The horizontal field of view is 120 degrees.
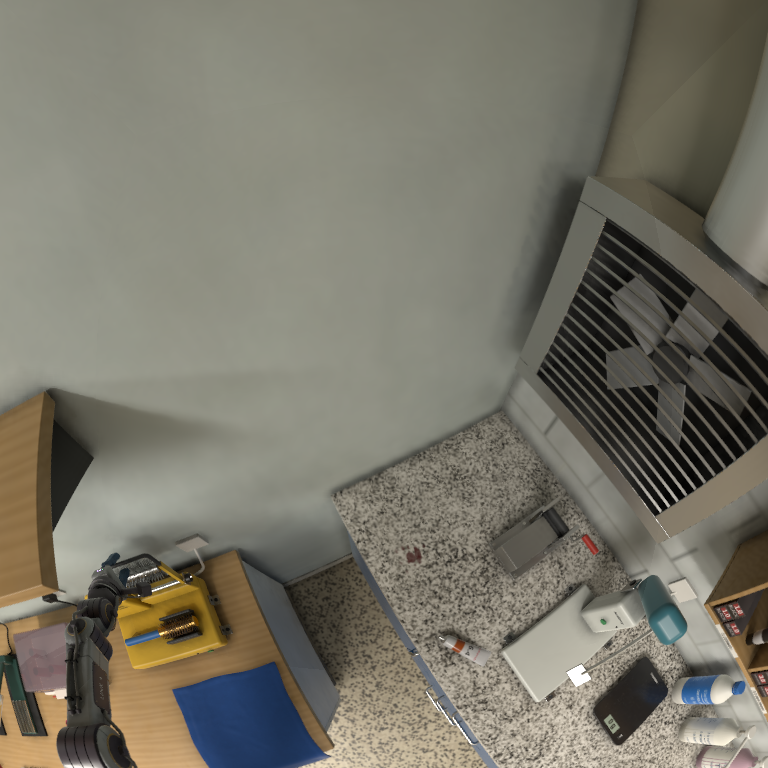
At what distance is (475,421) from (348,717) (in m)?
1.43

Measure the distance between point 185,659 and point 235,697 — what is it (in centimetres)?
17.2

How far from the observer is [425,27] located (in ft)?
0.82

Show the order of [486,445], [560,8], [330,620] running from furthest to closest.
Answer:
[330,620]
[486,445]
[560,8]

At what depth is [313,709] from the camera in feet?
2.38

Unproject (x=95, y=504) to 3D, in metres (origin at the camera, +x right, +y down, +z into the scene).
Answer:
(-0.531, 0.222, 0.504)

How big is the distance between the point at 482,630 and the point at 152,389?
848 millimetres

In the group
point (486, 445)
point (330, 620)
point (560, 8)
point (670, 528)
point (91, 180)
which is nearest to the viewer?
point (91, 180)

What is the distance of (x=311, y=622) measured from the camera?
4.691ft

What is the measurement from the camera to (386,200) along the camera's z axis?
40.5 cm

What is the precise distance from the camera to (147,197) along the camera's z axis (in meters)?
0.26

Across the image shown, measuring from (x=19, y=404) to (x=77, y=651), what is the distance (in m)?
0.36

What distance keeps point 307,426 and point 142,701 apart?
95.6cm

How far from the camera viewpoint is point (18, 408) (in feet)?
0.95

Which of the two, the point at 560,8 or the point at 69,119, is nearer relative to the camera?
the point at 69,119

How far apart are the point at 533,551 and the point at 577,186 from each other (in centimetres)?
80.7

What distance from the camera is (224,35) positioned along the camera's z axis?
0.613 feet

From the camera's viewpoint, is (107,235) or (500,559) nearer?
(107,235)

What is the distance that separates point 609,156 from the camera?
49.0 centimetres

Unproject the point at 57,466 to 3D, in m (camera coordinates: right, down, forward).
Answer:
(-0.400, 0.101, 0.316)

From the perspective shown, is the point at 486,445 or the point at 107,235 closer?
the point at 107,235

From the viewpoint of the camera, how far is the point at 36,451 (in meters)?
0.26

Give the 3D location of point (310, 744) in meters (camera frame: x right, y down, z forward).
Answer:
(-0.182, 0.890, 0.580)
